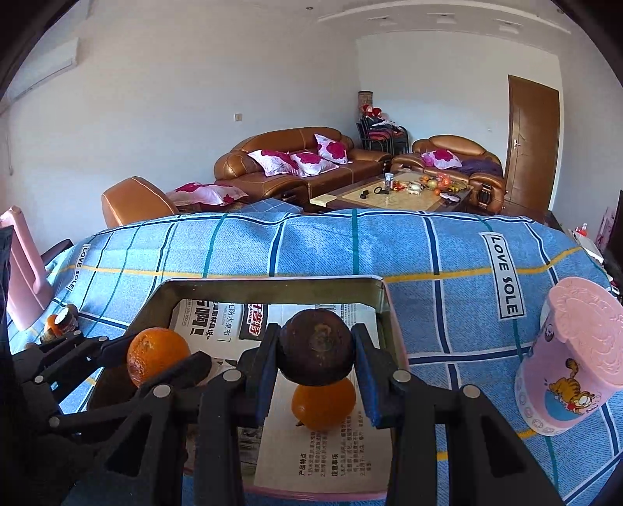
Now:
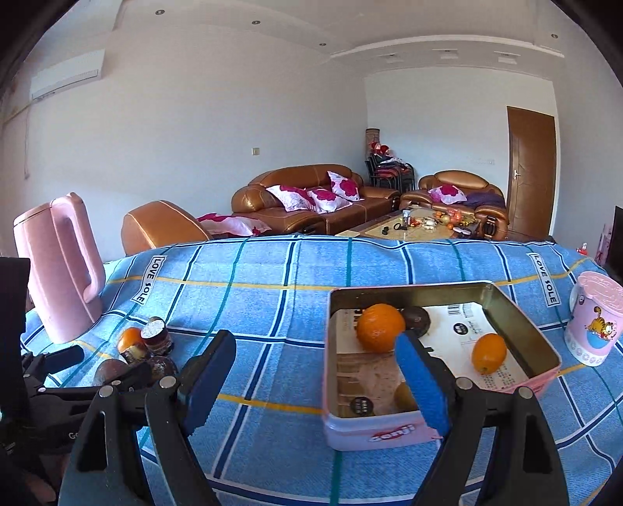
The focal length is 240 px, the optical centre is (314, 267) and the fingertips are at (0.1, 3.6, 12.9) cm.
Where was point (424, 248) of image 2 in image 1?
[306, 224]
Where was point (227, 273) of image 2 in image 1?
[122, 259]
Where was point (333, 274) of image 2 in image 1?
[194, 259]
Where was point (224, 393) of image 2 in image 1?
[91, 377]
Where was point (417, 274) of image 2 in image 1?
[283, 260]
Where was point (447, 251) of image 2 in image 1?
[340, 226]
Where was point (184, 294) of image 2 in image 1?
[94, 280]
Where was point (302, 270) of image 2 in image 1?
[171, 255]
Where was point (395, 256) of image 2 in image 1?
[265, 235]
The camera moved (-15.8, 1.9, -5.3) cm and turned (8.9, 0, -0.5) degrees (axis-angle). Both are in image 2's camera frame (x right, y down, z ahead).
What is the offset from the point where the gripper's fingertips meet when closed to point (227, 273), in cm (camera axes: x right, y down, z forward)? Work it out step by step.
Match in image 1: (122, 259)
Lens distortion: too large to triangulate
Depth ≈ 31.8 cm
Right of the camera ≈ -12.0 cm
Down from the camera ≈ 0.8 cm
Offset = (right, down, depth) - fingertips = (-12.0, 0.8, 31.8) - (0.1, 3.6, 12.9) = (-12.1, -2.8, 18.9) cm
Between the fingers? no
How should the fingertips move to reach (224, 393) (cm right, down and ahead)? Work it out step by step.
Match in image 1: (91, 377)
Lens distortion: too large to triangulate
Depth ≈ 17.7 cm
Right of the camera ≈ -7.8 cm
Down from the camera ≈ 10.9 cm
Offset = (right, down, depth) - fingertips = (-7.8, 10.9, 17.7) - (0.1, 3.6, 12.9) = (-7.9, 7.3, 4.8) cm
Between the fingers? no
